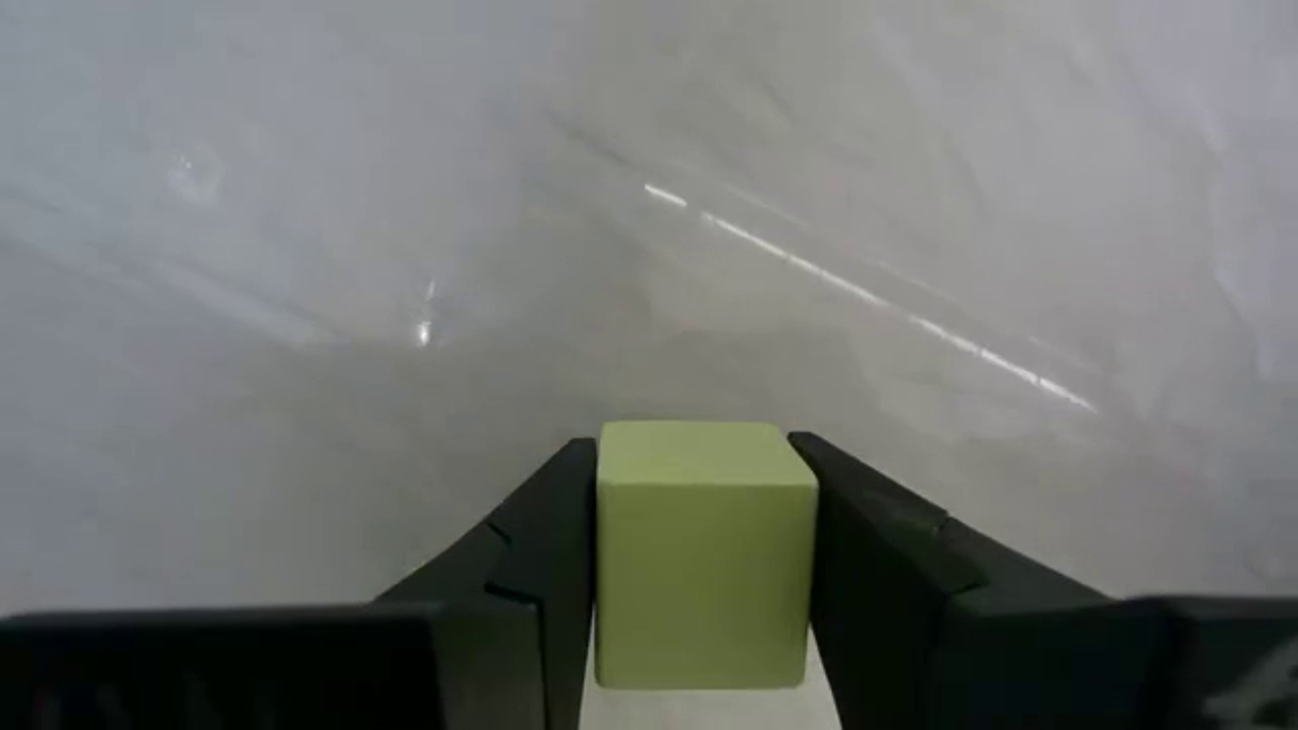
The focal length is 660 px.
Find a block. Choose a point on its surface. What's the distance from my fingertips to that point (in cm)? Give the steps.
Where the fingertips would meet: at (707, 472), depth: about 10.9 cm
Block: at (704, 493), depth: about 8.5 cm
Ahead = object depth - fingertip depth = 8.5 - 10.9 = -2.4 cm
Right of the fingertips: about -0.3 cm
Down from the fingertips: about -0.1 cm
Straight-line distance = sqrt(ahead^2 + right^2 + down^2) = sqrt((-2.4)^2 + (-0.3)^2 + (-0.1)^2) = 2.4 cm
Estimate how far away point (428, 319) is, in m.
0.121
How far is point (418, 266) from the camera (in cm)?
12.0
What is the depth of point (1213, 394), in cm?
13.6
